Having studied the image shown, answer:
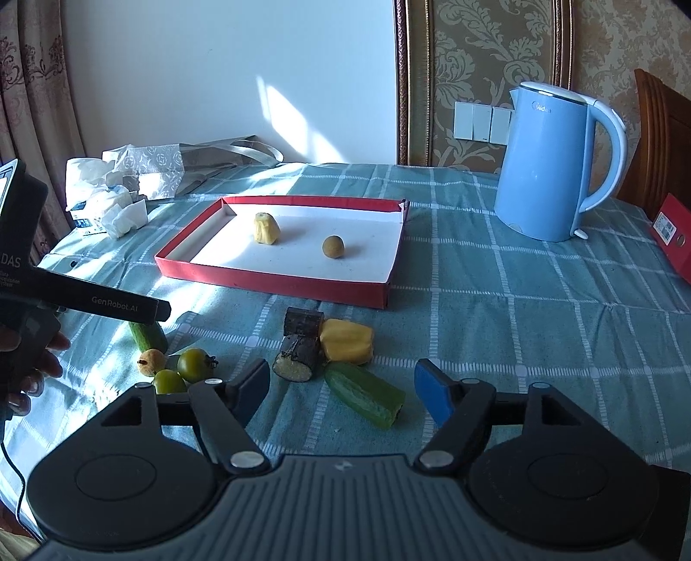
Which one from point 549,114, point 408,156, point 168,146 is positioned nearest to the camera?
point 549,114

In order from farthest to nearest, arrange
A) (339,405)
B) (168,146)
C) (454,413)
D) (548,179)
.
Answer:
(168,146) > (548,179) > (339,405) > (454,413)

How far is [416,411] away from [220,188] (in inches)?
23.07

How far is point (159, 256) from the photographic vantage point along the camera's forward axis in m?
0.394

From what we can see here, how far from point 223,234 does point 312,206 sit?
0.480 ft

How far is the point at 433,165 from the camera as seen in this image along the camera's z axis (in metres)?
0.717

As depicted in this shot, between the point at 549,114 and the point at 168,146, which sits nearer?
the point at 549,114

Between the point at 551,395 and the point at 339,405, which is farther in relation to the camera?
the point at 339,405

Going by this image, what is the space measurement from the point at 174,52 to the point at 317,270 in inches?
35.23

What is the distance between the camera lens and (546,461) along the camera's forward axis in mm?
49

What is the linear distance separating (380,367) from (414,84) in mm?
614

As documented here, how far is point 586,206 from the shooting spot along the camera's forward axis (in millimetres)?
372

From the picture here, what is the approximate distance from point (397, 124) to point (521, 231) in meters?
0.390

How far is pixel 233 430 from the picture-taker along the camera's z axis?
0.067 m

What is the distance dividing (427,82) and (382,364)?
61.7 centimetres

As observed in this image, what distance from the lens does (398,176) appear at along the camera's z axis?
0.616m

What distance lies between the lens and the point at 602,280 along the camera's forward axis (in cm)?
34.7

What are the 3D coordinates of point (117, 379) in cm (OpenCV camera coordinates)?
(-24.2, 9.9, 27.7)

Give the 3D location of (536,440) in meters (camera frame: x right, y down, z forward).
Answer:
(0.043, 0.034, 0.056)

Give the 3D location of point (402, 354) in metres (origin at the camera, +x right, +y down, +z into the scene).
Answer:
(0.057, 0.063, 0.296)

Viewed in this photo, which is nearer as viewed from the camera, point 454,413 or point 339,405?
point 454,413

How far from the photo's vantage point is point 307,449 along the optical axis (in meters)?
0.229

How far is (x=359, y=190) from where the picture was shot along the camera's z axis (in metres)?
0.571
